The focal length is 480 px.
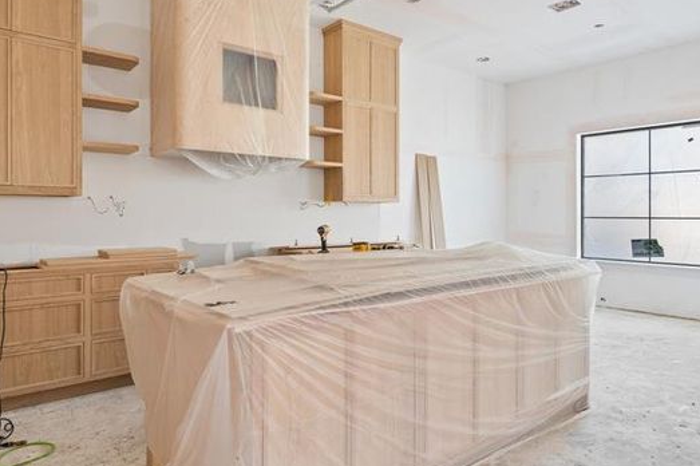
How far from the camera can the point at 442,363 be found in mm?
1975

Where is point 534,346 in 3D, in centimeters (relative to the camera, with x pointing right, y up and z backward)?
(93, -56, -241)

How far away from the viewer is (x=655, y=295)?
212 inches

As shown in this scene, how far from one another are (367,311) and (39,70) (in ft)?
9.12

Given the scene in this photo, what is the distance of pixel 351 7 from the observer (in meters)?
4.29

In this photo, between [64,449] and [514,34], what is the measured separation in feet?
16.4

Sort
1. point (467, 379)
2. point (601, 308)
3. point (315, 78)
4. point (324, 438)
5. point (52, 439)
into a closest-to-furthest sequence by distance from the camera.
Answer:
point (324, 438)
point (467, 379)
point (52, 439)
point (315, 78)
point (601, 308)

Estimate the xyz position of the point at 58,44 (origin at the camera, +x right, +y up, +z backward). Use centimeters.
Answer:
(-188, 123, -313)

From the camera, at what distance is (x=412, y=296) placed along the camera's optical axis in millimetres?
1866

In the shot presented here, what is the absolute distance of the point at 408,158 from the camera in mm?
5718

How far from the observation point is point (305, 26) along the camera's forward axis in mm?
3953

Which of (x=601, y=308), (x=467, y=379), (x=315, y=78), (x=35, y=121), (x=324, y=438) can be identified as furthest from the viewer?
(x=601, y=308)

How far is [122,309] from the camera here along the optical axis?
7.39 feet

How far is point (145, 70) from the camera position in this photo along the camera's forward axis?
3724mm

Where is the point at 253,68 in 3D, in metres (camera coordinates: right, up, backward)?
(-0.74, 1.27, -3.69)

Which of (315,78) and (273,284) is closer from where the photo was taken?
(273,284)

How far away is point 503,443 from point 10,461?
234 centimetres

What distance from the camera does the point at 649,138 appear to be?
542 cm

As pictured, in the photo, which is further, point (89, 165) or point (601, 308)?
point (601, 308)

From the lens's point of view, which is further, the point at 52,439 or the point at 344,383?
the point at 52,439

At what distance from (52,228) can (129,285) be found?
163cm

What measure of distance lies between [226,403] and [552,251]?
18.3 feet

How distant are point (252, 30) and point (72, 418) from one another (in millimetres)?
2855
